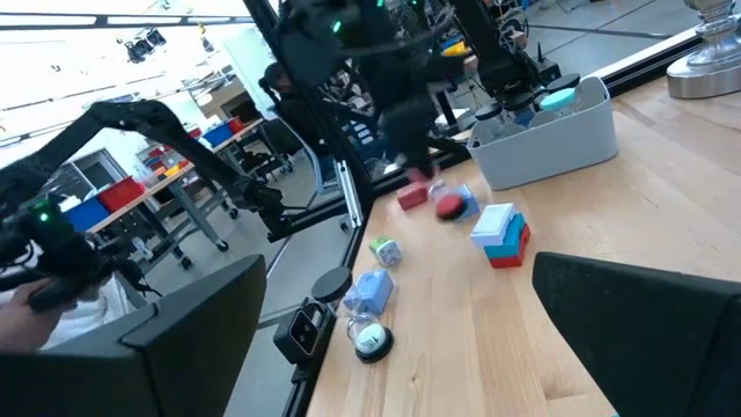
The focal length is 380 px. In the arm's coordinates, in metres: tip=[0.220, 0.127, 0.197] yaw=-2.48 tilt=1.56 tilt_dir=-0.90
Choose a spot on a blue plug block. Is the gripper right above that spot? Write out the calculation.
Blue plug block: at (507, 249)
Spot straight below the gripper: below the image
Gap right in the image ≈ 0.057 m
Gap up in the image ≈ 0.274 m
Image right, in the arm's axes = (cos(yaw), sin(yaw)) = (cos(-2.48), sin(-2.48)) = (-0.789, -0.614)
Image up, in the arm's axes = (-sin(yaw), cos(yaw)) = (0.614, -0.789)
Move = gap right × image right + gap up × image up = 0.057 × (-0.789, -0.614) + 0.274 × (0.614, -0.789) = (0.123, -0.251) m
Goal = tip + move = (0.220, 0.127) + (0.123, -0.251) = (0.343, -0.124) m
Distance to move = √(0.123² + (-0.251)²) = 0.280 m
Lined up (within 0.02 m)? 0.280 ≥ 0.02, so no
